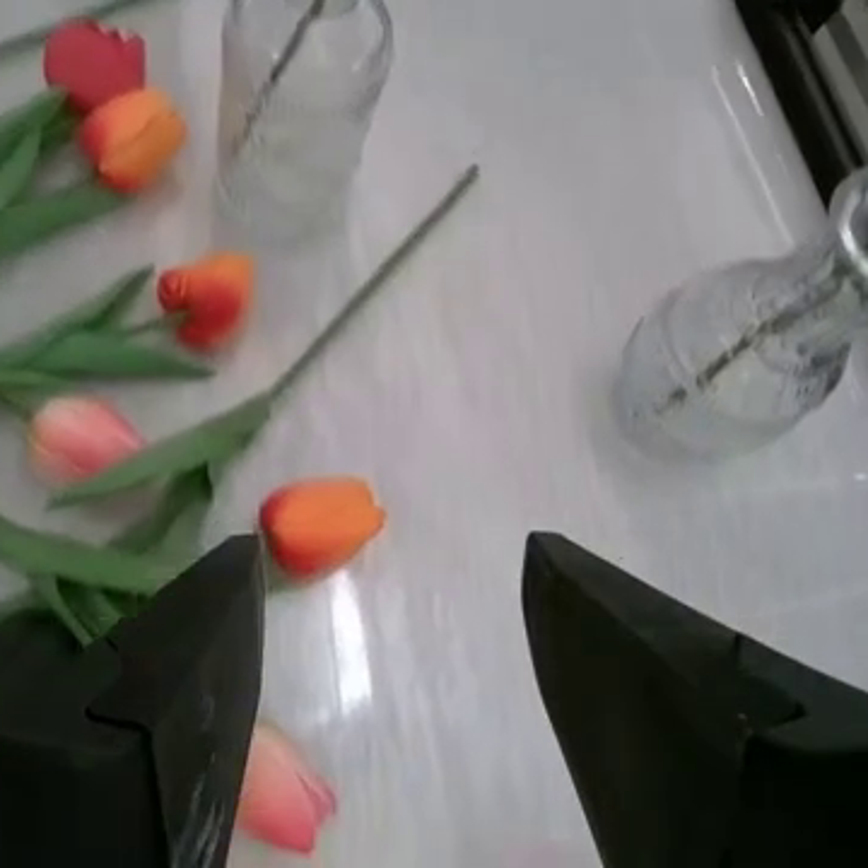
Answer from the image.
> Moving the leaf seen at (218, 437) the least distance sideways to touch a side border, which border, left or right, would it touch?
Left.
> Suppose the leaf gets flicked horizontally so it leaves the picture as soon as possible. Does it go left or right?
Left.
